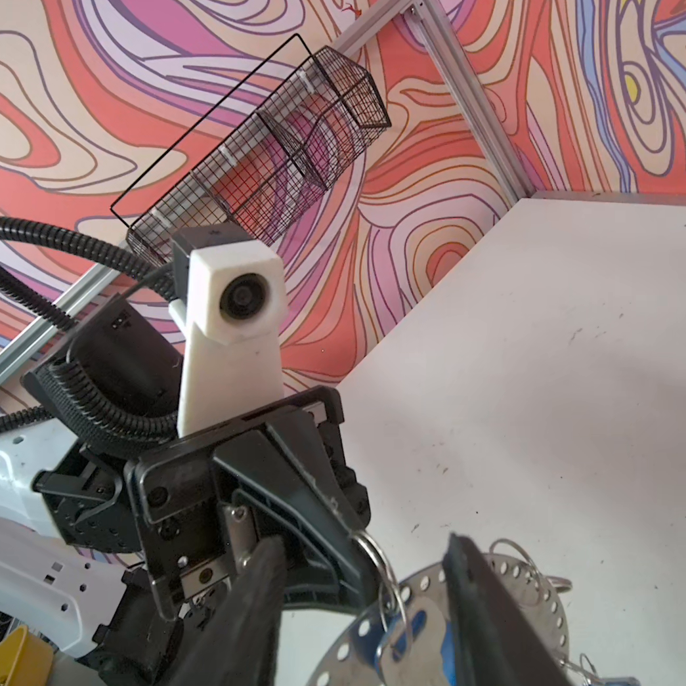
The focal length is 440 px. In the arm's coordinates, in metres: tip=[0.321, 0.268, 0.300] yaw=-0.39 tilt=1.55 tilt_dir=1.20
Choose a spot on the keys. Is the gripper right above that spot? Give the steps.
Keys: at (419, 664)
Where the gripper would land: below the picture
Offset right in the picture ≈ -0.015 m
Offset up in the picture ≈ 0.005 m
Picture right, in the arm's axes = (cos(yaw), sin(yaw)) = (cos(-0.39), sin(-0.39)) = (0.925, -0.380)
Picture up, in the arm's axes = (-sin(yaw), cos(yaw)) = (0.380, 0.925)
Move = offset right * picture right + offset up * picture up = -0.015 * (0.925, -0.380) + 0.005 * (0.380, 0.925) = (-0.012, 0.010) m
Target = tip + move = (0.321, 0.268) + (-0.012, 0.010) = (0.309, 0.278) m
Length of the move = sqrt((-0.012)^2 + 0.010^2) = 0.016 m
Lined up (within 0.02 m)? 0.016 < 0.02, so yes
